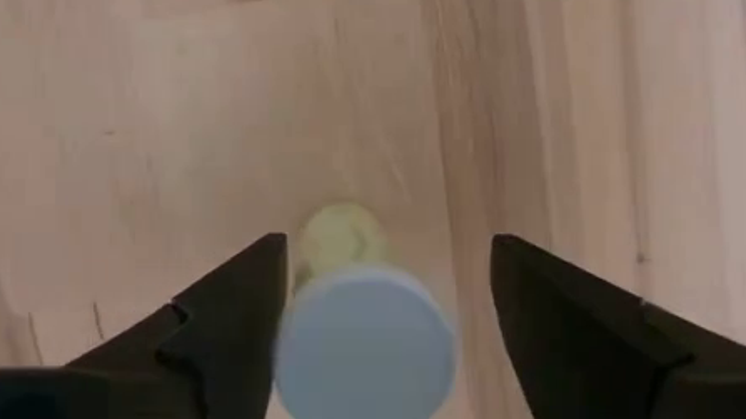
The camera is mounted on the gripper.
side shift to align with the white cap at (x=366, y=361) = Left by 0.3 in
the white cap at (x=366, y=361) observed depth = 3.0 in
